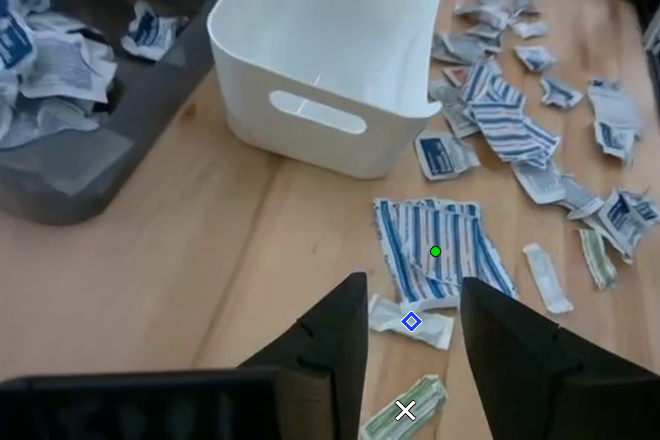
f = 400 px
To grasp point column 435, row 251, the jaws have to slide right.
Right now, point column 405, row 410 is 6 inches from the gripper tips.
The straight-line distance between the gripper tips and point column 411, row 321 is 6 inches.
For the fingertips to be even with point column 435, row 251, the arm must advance 6 inches.
